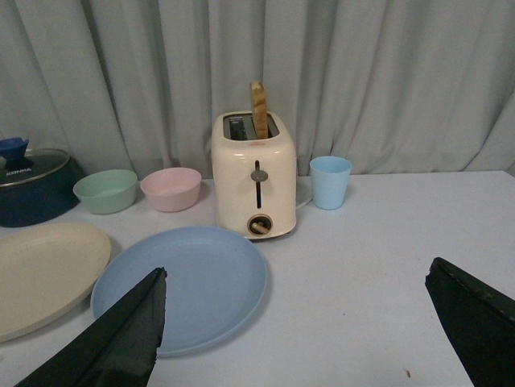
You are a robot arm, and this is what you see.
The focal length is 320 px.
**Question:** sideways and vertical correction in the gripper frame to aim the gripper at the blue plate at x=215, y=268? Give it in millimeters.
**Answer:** You'd move 72 mm left and 258 mm down.

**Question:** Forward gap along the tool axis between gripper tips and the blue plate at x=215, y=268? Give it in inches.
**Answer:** 11.1 in more.

